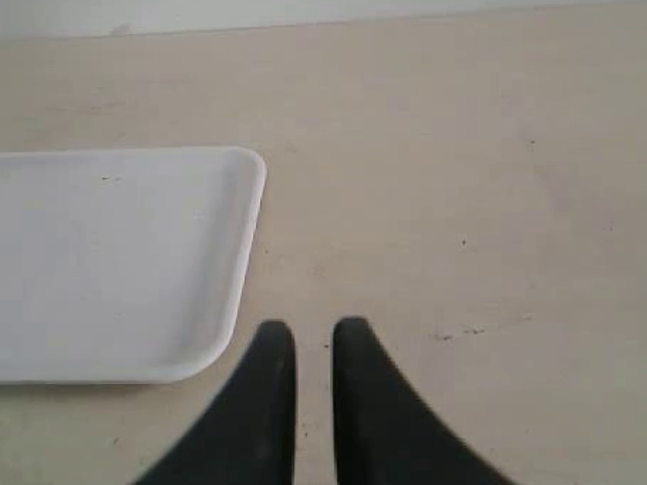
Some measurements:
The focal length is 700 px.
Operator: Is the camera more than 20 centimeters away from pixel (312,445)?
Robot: yep
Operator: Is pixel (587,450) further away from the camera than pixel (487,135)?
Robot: nope
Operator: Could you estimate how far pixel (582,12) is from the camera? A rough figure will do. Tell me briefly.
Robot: 61 centimeters or so.
